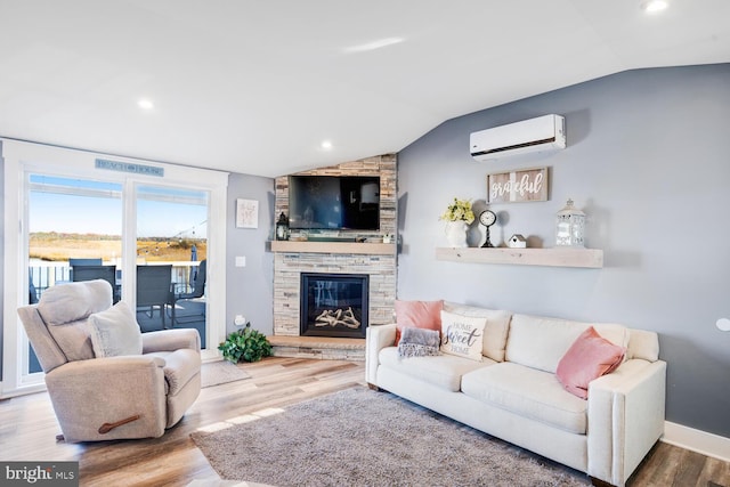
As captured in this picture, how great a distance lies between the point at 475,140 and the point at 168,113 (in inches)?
105

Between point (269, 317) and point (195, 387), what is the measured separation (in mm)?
1845

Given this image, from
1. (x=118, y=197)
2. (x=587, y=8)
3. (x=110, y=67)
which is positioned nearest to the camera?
(x=587, y=8)

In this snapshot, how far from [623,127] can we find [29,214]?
16.5 ft

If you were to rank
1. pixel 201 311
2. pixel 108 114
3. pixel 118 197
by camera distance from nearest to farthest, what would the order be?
pixel 108 114 < pixel 118 197 < pixel 201 311

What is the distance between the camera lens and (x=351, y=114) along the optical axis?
11.4ft

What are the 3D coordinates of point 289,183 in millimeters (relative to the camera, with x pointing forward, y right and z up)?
(4781, -937, 747)

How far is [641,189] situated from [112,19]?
11.5ft

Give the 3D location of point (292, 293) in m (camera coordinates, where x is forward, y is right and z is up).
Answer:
(4.87, -0.91, -0.63)

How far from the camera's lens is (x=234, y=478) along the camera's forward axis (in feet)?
7.20

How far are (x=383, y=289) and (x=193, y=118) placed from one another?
2.72m

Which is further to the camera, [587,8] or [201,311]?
[201,311]

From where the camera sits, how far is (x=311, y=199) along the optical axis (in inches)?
185

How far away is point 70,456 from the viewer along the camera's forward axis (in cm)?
243

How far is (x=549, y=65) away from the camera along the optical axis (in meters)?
2.77

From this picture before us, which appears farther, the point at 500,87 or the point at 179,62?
the point at 500,87

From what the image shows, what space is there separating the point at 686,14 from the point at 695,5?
90 millimetres

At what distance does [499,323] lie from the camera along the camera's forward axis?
3.27 metres

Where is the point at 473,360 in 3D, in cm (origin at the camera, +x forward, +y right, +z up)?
(315, 89, -95)

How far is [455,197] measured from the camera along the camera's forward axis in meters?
3.96

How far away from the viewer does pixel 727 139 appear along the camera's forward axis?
2.49 m

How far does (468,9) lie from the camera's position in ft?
6.83

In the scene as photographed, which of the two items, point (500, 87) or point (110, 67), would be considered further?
point (500, 87)
